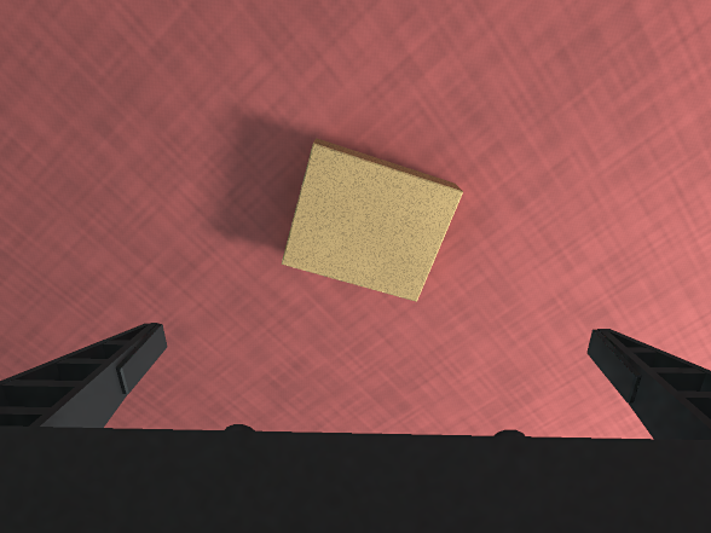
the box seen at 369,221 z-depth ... 253 millimetres
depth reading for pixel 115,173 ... 264 millimetres
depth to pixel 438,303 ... 302 millimetres
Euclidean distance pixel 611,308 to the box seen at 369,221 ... 194 millimetres
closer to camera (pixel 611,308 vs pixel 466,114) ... Pixel 466,114
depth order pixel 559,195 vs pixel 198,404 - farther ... Pixel 198,404
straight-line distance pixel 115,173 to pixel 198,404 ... 185 millimetres
